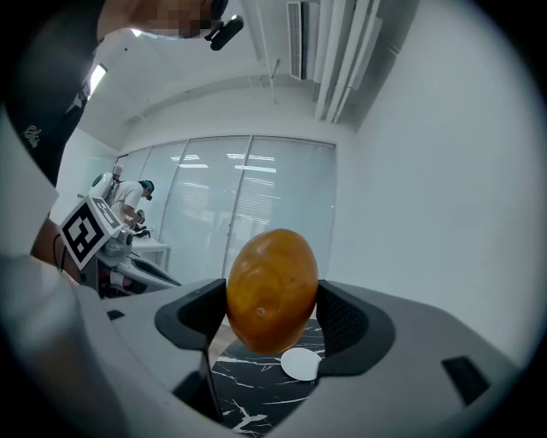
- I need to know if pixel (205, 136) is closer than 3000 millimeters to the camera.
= yes
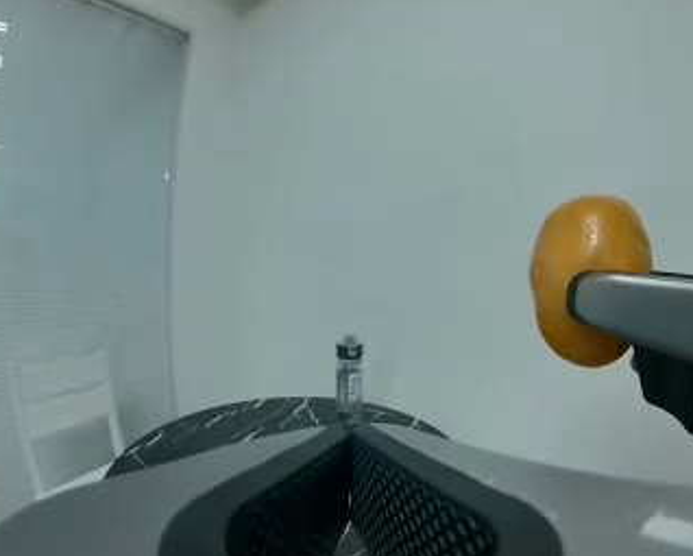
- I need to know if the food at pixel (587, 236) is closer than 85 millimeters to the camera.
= no
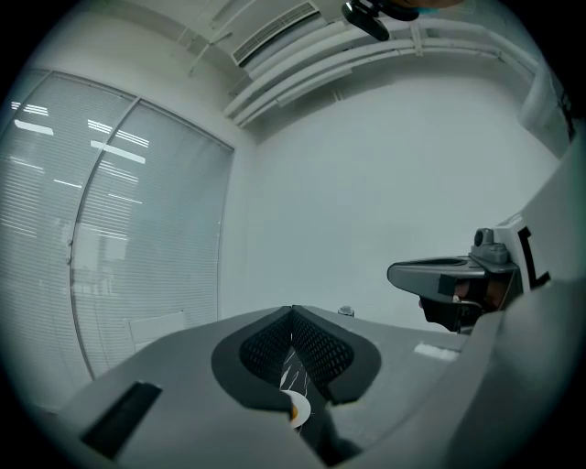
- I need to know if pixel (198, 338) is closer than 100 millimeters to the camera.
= yes
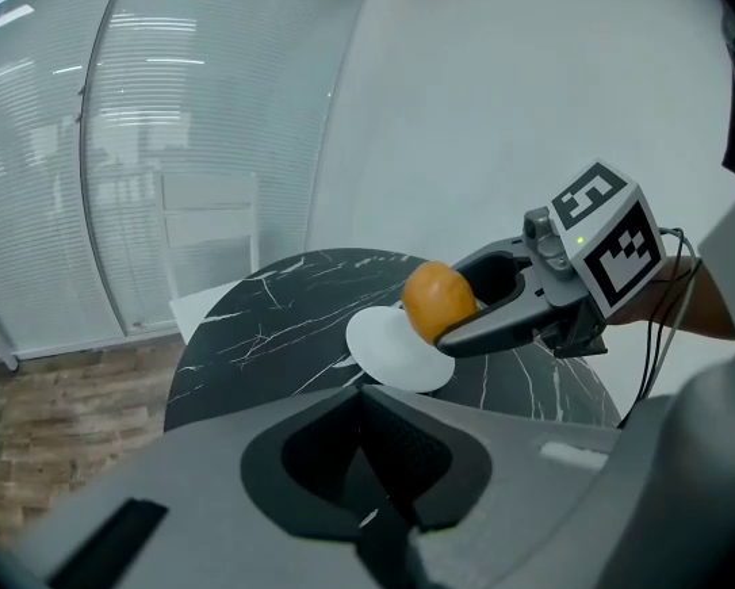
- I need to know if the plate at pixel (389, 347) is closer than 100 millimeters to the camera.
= no
